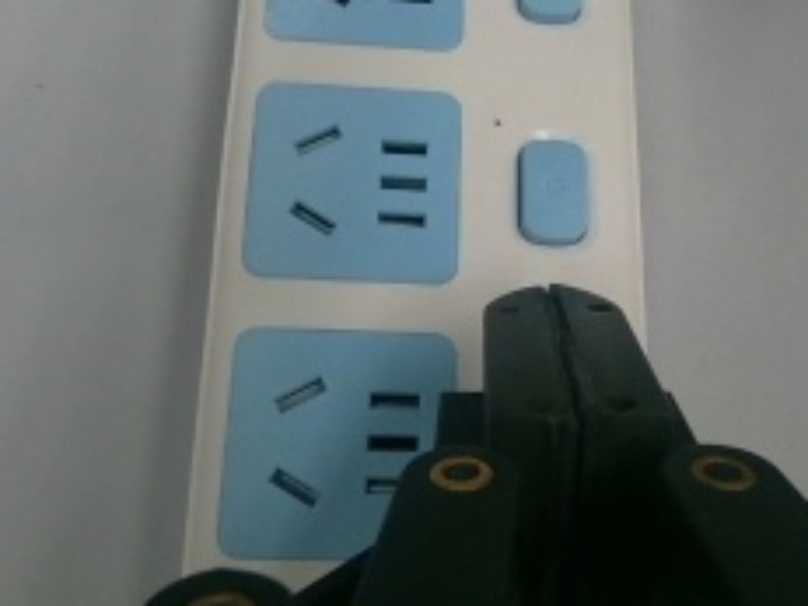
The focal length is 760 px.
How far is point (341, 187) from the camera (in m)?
0.125
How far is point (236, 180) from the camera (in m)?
0.124
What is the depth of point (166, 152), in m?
0.155
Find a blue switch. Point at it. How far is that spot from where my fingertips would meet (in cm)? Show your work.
Where the fingertips would meet: at (540, 352), depth ≈ 11.4 cm
Blue switch: at (550, 162), depth ≈ 12.9 cm
Forward = object depth - fingertip depth = 12.9 - 11.4 = 1.5 cm
Right of the fingertips ≈ 0.3 cm
Down from the fingertips ≈ -3.1 cm
Distance = √(forward² + right² + down²) = √(1.5² + 0.3² + (-3.1)²) = 3.5 cm
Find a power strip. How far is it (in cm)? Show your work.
Location: (431, 187)
Edges: (218, 211), (642, 253)
Apparent size = √((642 - 218)² + (253 - 211)²) = 426 px
Real size ≈ 7.0 cm
Distance from the camera = focal length · real size / apparent size = 760 · 7.0 / 426 = 12.5 cm
